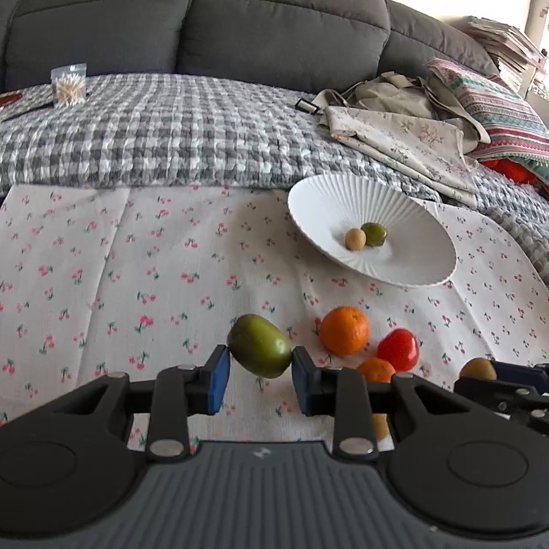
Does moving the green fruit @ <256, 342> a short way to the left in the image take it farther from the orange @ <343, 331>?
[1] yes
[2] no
[1]
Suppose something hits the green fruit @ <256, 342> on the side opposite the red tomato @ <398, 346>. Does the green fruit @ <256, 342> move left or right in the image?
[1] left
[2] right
[2]
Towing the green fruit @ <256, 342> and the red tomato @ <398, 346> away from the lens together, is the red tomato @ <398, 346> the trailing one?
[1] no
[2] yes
[1]
